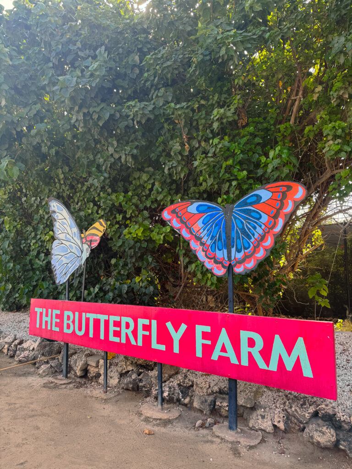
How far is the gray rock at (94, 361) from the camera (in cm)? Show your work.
Opposite edges: (86, 358), (102, 358)
Real span ≈ 21.1 cm
Apparent span = 102 − 86 = 16 px
Focal length ≈ 310 px
Depth = focal length × real span ÷ apparent span = 310 × 21.1 ÷ 16 = 408.8 cm
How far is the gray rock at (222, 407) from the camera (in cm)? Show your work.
Opposite edges: (221, 394), (221, 416)
Real span ≈ 19.7 cm
Apparent span = 416 − 394 = 22 px
Depth = focal length × real span ÷ apparent span = 310 × 19.7 ÷ 22 = 277.6 cm
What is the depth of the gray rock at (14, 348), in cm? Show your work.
Opposite edges: (20, 339), (8, 356)
Real span ≈ 34.9 cm
Apparent span = √((20 − 8)² + (356 − 339)²) = 21 px
Depth = focal length × real span ÷ apparent span = 310 × 34.9 ÷ 21 = 515.2 cm
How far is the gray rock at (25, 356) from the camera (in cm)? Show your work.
Opposite edges: (15, 360), (38, 353)
Real span ≈ 35.9 cm
Apparent span = √((38 − 15)² + (360 − 353)²) = 24 px
Depth = focal length × real span ÷ apparent span = 310 × 35.9 ÷ 24 = 463.7 cm
